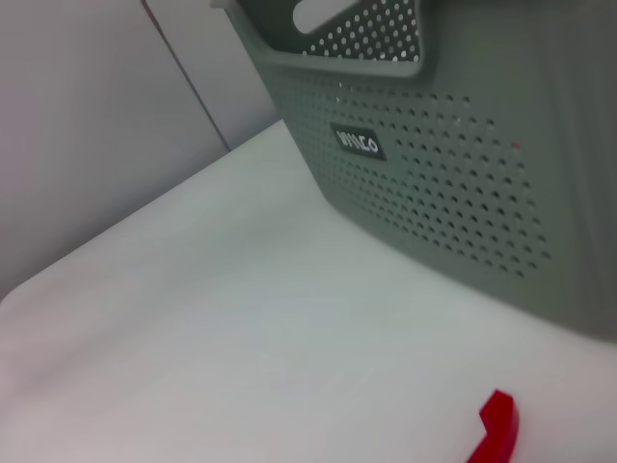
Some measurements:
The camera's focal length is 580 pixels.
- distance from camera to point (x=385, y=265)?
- 41.9 centimetres
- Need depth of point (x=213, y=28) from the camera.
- 70.9 centimetres
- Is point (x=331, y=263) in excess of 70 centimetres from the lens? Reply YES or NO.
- NO
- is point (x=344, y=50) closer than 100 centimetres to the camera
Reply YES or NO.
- YES
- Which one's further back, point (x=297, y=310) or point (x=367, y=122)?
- point (x=297, y=310)
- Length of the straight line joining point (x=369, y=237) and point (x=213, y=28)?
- 39.4 centimetres
